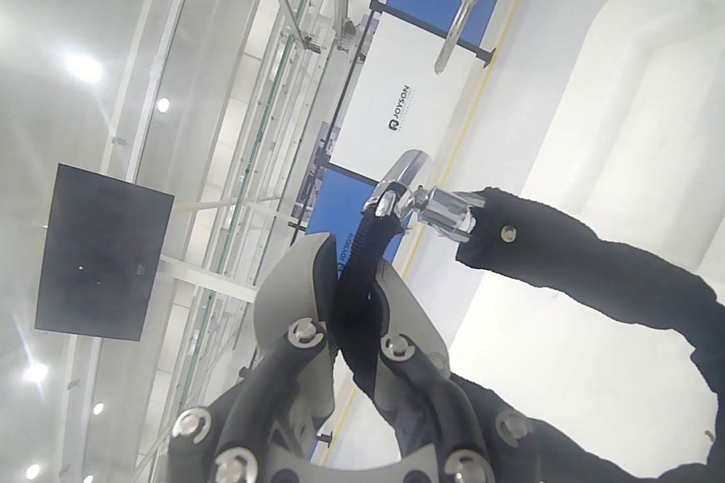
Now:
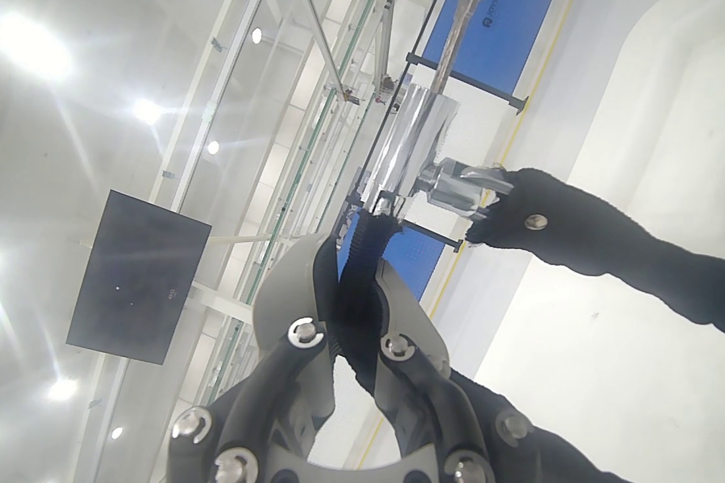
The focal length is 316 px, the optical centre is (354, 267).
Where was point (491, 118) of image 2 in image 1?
[459, 71]
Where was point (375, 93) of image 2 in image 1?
[336, 40]
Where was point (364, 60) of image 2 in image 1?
[322, 1]
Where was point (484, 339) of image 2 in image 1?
[453, 294]
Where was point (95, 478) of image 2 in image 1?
[84, 456]
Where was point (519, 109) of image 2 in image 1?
[486, 62]
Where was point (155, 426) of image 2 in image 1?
[137, 398]
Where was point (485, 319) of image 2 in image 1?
[454, 275]
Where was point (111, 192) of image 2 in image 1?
[60, 166]
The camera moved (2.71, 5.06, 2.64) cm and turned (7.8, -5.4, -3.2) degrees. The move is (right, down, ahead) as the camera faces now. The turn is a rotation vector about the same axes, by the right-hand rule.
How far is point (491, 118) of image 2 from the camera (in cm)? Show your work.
Match in image 1: (459, 71)
Lens distortion: small
Corrected for the turn = (459, 71) rotated by (-7.8, 5.4, 3.2) degrees = (494, 127)
Parallax in y = 127 - 118 = 9 px, too small to triangulate
Depth by eye ~ 305.3 cm
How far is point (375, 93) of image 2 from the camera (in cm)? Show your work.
Match in image 1: (336, 40)
Lens distortion: small
Corrected for the turn = (336, 40) rotated by (-7.8, 5.4, 3.2) degrees = (377, 100)
Parallax in y = 100 - 93 = 7 px, too small to triangulate
Depth by eye ~ 580.2 cm
